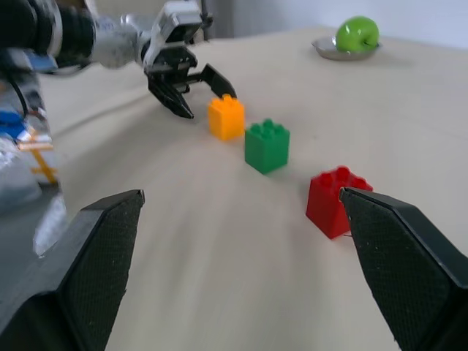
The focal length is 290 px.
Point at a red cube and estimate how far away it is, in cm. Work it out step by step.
Position in the image: (325, 210)
Opposite edges: (317, 226), (349, 171)
Size in the image = sqrt((349 - 317)**2 + (226 - 171)**2) = 64 px
Actual size ~ 4.7 cm
Depth = focal length * actual size / size in the image = 290 * 4.7 / 64 = 21.3 cm
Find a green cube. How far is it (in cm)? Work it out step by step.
Position in the image: (267, 138)
Opposite edges: (267, 119), (267, 172)
Size in the image = 172 - 119 = 53 px
Actual size ~ 5.1 cm
Depth = focal length * actual size / size in the image = 290 * 5.1 / 53 = 27.9 cm
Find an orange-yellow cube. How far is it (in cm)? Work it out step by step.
Position in the image: (227, 120)
Opposite edges: (226, 95), (226, 140)
Size in the image = 140 - 95 = 45 px
Actual size ~ 5.0 cm
Depth = focal length * actual size / size in the image = 290 * 5.0 / 45 = 32.2 cm
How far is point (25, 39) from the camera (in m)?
0.29
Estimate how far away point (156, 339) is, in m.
0.16
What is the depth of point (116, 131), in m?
0.37
